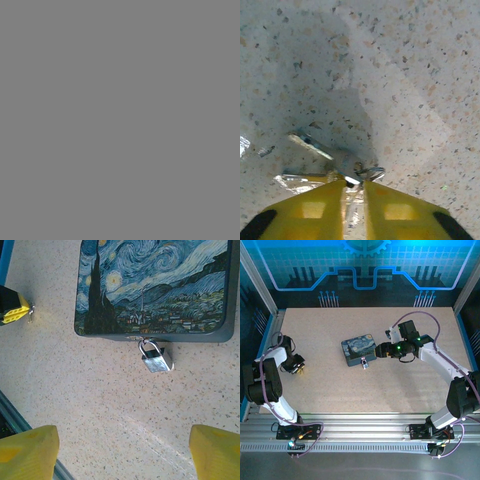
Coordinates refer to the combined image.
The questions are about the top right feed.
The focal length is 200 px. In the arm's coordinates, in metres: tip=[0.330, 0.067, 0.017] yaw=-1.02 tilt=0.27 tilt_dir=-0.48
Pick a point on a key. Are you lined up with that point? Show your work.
Key: pixel (310, 144)
Going straight down, the gripper lands at: (354, 191)
Error right in the picture ≈ -0.019 m
Error up in the picture ≈ 0.023 m
Picture right, in the arm's axes = (cos(yaw), sin(yaw)) = (cos(-1.02), sin(-1.02)) = (0.523, -0.852)
Picture up, in the arm's axes = (-sin(yaw), cos(yaw)) = (0.852, 0.523)
Move = error right · picture right + error up · picture up = -0.019 · (0.523, -0.852) + 0.023 · (0.852, 0.523) = (0.010, 0.028) m
Target = tip + move = (0.330, 0.067) + (0.010, 0.028) = (0.340, 0.095) m
Length of the move = √(0.010² + 0.028²) = 0.030 m
Lined up (within 0.02 m)? 0.030 ≥ 0.02, so no
